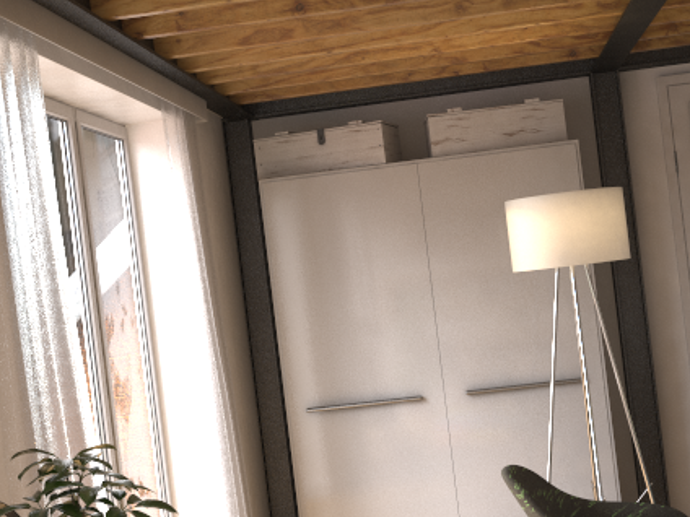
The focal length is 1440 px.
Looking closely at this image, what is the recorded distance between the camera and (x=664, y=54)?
7126 mm

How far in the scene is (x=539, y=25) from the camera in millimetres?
5612

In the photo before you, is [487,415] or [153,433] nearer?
[153,433]

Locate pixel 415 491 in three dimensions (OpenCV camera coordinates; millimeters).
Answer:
(332, 1097, 6751)

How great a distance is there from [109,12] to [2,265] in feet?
3.91

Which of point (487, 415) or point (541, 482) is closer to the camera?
point (541, 482)

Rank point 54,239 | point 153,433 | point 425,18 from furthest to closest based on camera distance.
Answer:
point 153,433 > point 425,18 > point 54,239

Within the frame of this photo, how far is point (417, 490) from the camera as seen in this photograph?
675 centimetres

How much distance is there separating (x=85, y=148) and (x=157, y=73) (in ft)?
1.32

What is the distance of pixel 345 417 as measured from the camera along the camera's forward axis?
6.78m

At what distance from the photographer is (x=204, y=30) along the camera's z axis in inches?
191

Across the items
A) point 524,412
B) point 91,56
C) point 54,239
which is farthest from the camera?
point 524,412

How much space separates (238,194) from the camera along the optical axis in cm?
733

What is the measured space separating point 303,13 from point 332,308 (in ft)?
7.37

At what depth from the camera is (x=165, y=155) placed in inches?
243

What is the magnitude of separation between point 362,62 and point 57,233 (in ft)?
7.65

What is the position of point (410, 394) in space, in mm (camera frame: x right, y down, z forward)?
(309, 638, 6756)

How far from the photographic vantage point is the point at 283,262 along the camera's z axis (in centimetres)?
681

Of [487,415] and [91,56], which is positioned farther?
[487,415]

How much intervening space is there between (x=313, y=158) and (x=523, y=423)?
5.23 ft

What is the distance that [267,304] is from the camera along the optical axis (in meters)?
7.26

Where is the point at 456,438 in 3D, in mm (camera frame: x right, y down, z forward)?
(521, 842, 6733)

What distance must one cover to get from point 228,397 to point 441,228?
1321mm
